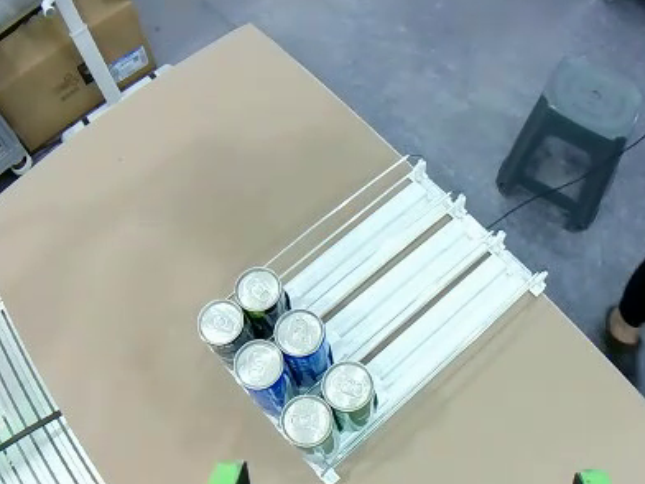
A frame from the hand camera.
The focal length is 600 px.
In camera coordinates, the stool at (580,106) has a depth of 4.8 ft.
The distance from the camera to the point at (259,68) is 3.2 ft.
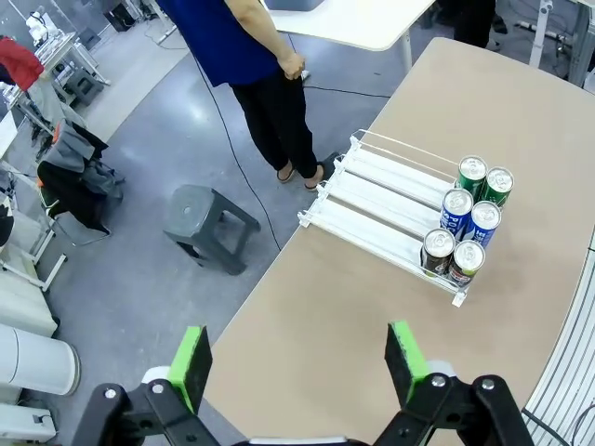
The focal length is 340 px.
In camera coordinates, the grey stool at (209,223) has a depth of 4.8 ft.
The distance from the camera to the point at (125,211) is 7.3 ft.
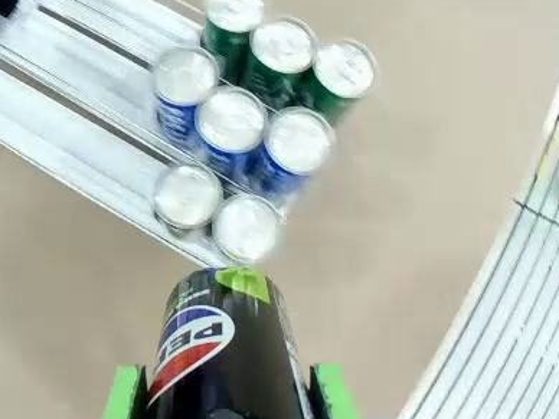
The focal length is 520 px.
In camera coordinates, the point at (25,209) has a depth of 1.6 ft.
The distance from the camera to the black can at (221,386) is 0.4 ft.
